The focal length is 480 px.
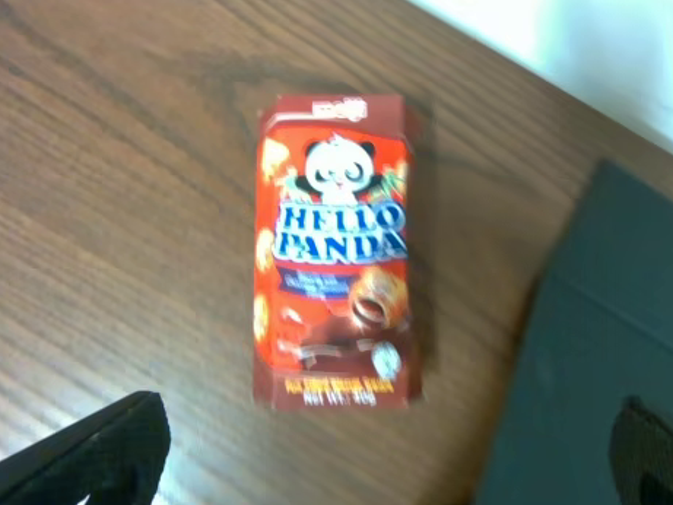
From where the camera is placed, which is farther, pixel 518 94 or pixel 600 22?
pixel 518 94

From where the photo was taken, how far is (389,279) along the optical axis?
0.207 metres

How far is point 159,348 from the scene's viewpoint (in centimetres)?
24.8

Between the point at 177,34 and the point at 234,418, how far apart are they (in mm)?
209

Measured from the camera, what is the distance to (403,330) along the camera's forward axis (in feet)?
0.673

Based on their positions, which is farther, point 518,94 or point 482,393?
point 518,94

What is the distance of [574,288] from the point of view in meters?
0.248

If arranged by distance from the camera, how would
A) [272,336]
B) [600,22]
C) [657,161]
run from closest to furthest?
[272,336]
[600,22]
[657,161]

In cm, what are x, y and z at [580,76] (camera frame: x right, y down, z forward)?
(14.6, -10.5, 26.8)

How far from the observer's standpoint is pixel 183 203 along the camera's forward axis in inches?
10.16

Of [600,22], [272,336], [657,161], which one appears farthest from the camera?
[657,161]

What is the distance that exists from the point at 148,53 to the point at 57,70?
0.155 feet

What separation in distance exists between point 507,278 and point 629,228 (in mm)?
80

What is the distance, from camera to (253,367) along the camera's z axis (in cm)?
24.7

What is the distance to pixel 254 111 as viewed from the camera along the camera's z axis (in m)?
0.265

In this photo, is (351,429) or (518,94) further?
(518,94)

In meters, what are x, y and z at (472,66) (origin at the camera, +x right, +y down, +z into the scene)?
(0.080, -0.110, 0.271)

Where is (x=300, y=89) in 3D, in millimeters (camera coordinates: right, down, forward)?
(-20, -91, 268)

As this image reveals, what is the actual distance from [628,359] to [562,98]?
154mm

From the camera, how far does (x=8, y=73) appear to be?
0.875 feet

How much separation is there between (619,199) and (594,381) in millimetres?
109

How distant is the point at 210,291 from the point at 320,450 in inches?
3.88

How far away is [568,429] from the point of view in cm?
20.5
